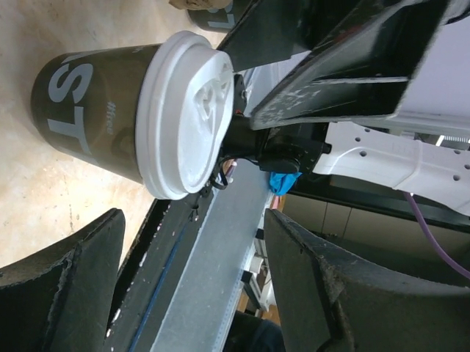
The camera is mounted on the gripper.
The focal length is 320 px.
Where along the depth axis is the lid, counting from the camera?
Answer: The lid sits about 6 inches away.
